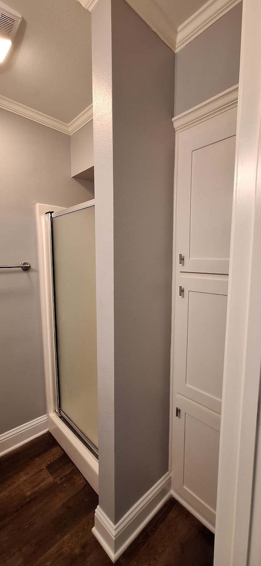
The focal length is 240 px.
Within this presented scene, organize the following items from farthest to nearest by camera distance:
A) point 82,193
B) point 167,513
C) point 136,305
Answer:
1. point 82,193
2. point 167,513
3. point 136,305

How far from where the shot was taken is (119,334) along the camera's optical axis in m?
0.98

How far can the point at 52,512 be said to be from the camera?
1259 millimetres

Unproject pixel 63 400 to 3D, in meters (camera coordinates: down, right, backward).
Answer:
(0.89, -0.51, -1.80)

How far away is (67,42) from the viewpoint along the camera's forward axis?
113 cm

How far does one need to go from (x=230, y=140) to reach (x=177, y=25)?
599mm

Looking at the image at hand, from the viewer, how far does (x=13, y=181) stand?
159 centimetres

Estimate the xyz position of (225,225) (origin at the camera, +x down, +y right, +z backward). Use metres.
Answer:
(-0.25, 0.41, -1.02)

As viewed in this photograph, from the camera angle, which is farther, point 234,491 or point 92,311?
point 92,311

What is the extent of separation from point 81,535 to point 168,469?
20.5 inches

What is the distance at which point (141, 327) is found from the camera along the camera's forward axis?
108 cm

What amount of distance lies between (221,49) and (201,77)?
0.11 meters

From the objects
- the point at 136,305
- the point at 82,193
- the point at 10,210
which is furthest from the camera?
the point at 82,193

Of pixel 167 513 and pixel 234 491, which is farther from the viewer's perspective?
pixel 167 513

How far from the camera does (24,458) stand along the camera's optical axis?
1617 mm

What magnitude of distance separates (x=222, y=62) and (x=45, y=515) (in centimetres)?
228

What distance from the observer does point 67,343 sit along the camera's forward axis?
1697 mm

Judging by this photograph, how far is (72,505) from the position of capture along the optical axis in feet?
4.25

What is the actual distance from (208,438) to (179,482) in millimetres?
393

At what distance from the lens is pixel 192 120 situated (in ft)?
3.52

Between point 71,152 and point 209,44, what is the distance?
3.84 ft

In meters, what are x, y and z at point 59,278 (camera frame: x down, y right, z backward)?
(-0.03, -0.51, -1.70)
